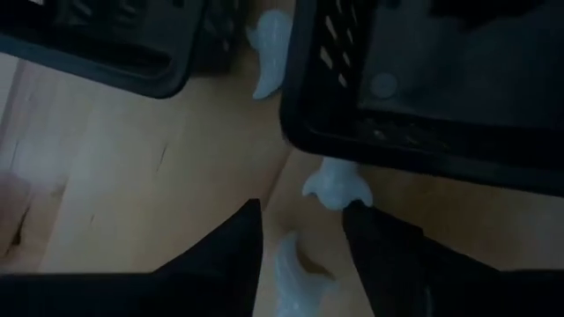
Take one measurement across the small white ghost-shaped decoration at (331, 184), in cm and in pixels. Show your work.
Physical size ≈ 2.3 cm
Endpoints: (305, 184), (367, 184)
Size in pixels = 367 − 305 = 62 px
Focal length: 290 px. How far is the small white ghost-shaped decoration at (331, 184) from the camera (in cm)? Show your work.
Distance from the camera = focal length × physical size / size in pixels = 290 × 2.3 / 62 = 10.8 cm
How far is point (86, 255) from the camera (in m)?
0.133
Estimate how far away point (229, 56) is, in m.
0.112
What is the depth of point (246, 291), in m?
0.075
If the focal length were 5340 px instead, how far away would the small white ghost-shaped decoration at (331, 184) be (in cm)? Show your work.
Distance from the camera = focal length × physical size / size in pixels = 5340 × 2.3 / 62 = 198.1 cm
